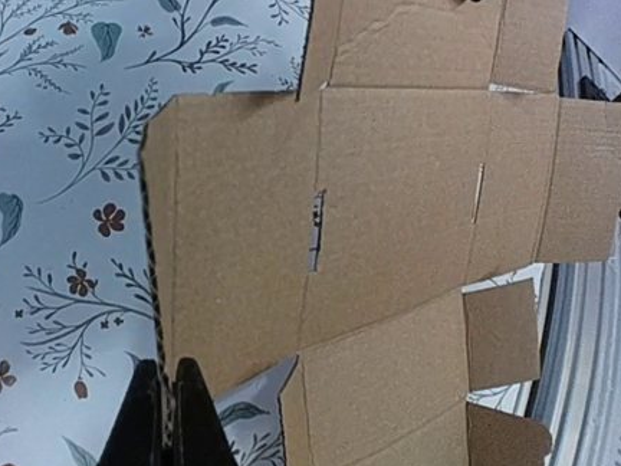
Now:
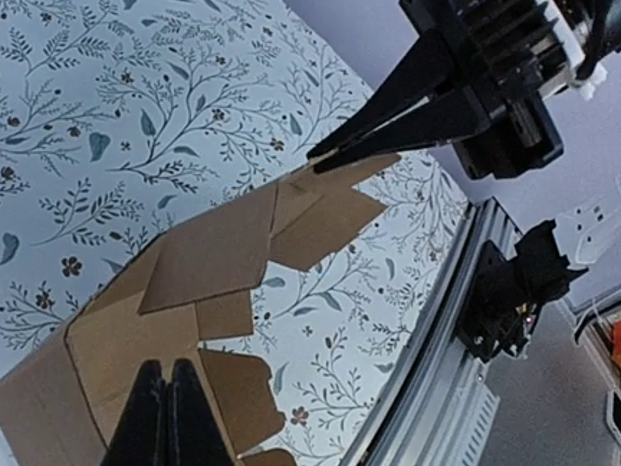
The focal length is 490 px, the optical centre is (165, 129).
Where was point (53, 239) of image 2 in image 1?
[73, 184]
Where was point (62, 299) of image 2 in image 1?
[108, 274]
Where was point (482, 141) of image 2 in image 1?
moved
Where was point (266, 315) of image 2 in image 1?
hidden
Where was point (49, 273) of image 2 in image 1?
[79, 239]
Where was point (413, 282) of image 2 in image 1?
hidden
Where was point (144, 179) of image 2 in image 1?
[182, 68]
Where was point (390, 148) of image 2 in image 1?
moved
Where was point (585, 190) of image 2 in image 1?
out of view
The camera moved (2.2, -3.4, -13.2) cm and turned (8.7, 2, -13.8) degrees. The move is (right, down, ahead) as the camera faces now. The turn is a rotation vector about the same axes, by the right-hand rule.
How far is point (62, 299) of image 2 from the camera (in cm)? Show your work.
In image 1: (108, 274)
Lens distortion: too large to triangulate
Depth: about 34.3 cm
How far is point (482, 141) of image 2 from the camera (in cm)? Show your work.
In image 1: it moved, so can't triangulate
Depth: about 19.2 cm
